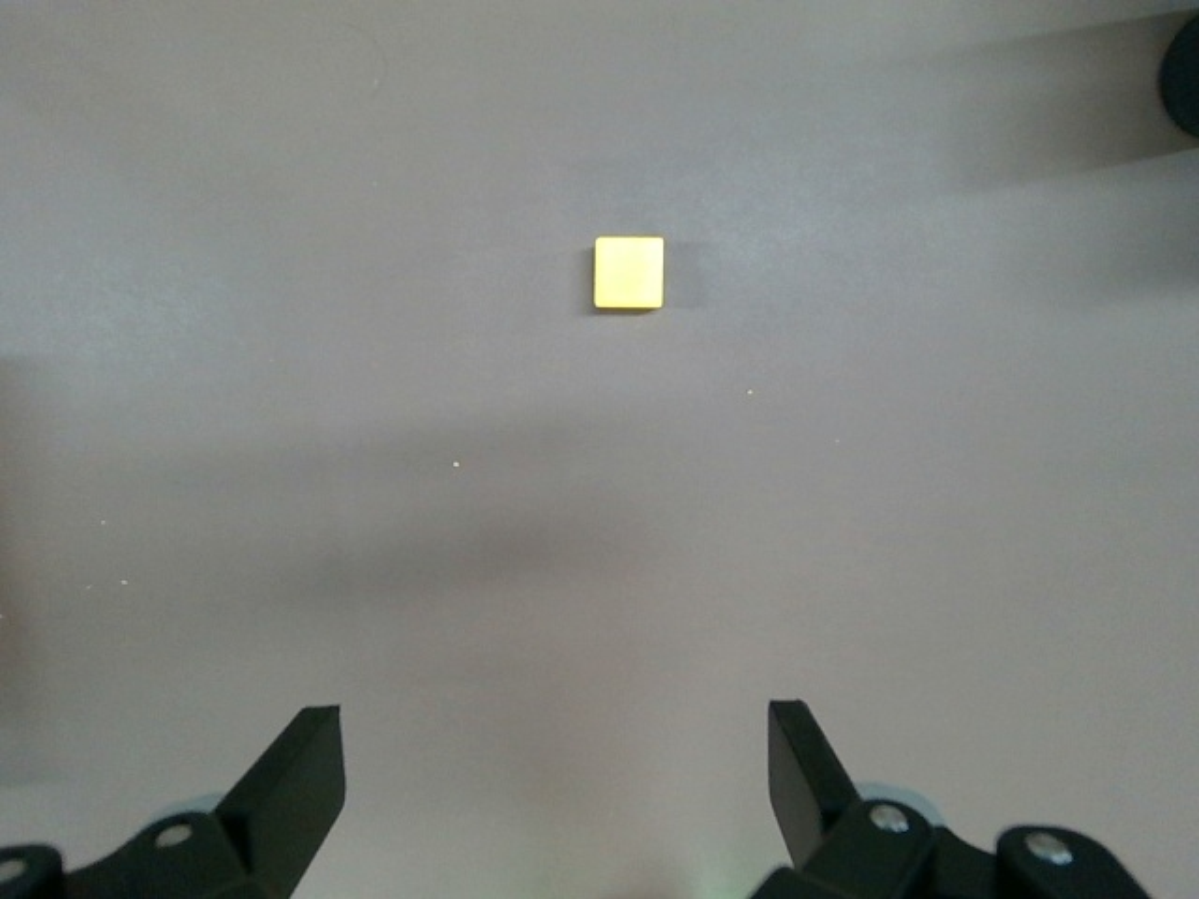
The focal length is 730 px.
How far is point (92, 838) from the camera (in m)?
0.675
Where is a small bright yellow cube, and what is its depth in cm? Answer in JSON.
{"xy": [626, 261], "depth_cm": 52.5}
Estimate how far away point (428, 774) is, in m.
0.653
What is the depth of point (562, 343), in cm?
58.0
